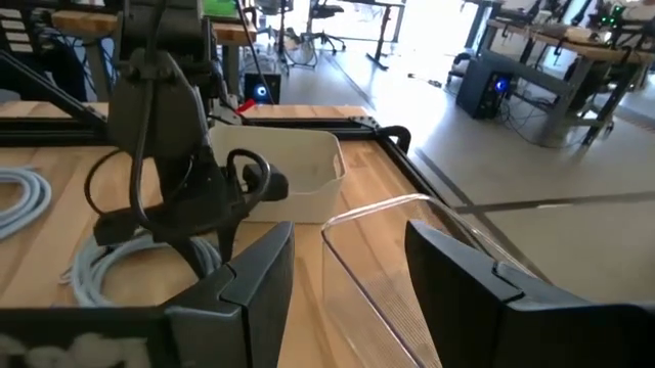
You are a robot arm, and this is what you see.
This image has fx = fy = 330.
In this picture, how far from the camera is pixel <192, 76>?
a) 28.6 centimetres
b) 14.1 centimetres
a
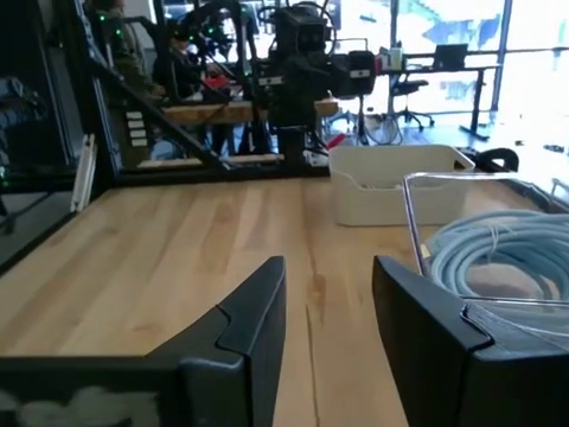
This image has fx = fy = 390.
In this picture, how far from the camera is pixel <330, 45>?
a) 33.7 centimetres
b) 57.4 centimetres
b
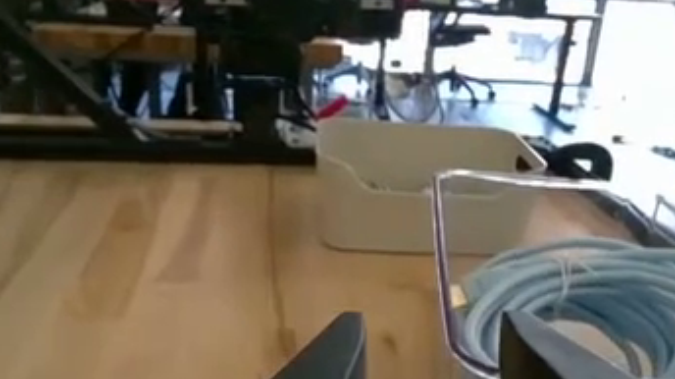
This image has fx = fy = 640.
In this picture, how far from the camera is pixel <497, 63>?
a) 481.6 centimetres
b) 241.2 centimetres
a
